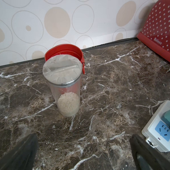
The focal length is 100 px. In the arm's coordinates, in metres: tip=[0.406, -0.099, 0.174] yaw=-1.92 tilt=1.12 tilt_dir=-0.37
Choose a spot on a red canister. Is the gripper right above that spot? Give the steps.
Red canister: pixel (64, 51)
Spot straight below the gripper: (80, 152)
Error right in the picture ≈ -0.052 m
Error up in the picture ≈ 0.229 m
Picture right, in the arm's axes = (cos(yaw), sin(yaw)) = (cos(-1.92), sin(-1.92)) = (-0.342, -0.940)
Picture up, in the arm's axes = (-sin(yaw), cos(yaw)) = (0.940, -0.342)
Move = error right × picture right + error up × picture up = -0.052 × (-0.342, -0.940) + 0.229 × (0.940, -0.342) = (0.233, -0.029) m
Goal = tip + move = (0.406, -0.099) + (0.233, -0.029) = (0.639, -0.128) m
Length of the move = √(0.233² + (-0.029)²) = 0.235 m
Lined up (within 0.02 m)? 0.235 ≥ 0.02, so no
